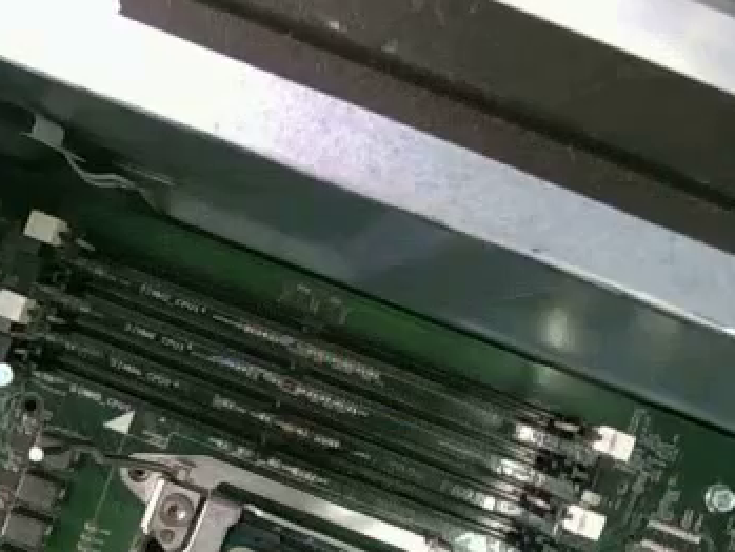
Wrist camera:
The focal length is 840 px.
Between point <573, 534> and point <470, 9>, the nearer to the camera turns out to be point <470, 9>.
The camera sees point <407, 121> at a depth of 2.8 inches.
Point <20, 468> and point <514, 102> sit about 6.9 inches from each other.
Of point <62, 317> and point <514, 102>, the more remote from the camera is point <62, 317>.
